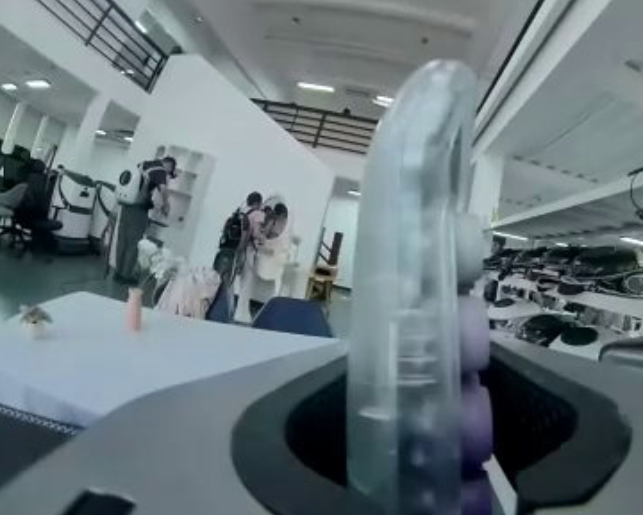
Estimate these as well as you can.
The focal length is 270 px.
Operator: So how far away from us is pixel column 547, row 219 in this picture in m?
Robot: 1.200 metres
Operator: So how far away from us is pixel column 549, row 50 in this picture in m?
Robot: 0.889 metres
Operator: So how far away from us is pixel column 238, row 127 in this picture in m?
Robot: 3.879 metres
Operator: So how far away from us is pixel column 572, row 79 in this picture in m?
Robot: 0.874 metres
Operator: So how far away from us is pixel column 604, row 97 in this picture in m?
Robot: 0.968 metres
Operator: So how far away from us is pixel column 604, row 267 in this picture in m?
Robot: 0.753 metres
Operator: Estimate the distance from the camera to pixel column 250, row 244. Report lengths in m.
Robot: 3.354 metres
Operator: Please give distance of pixel column 604, row 97 from pixel column 572, row 79. Report lengths in m.
Robot: 0.552 metres
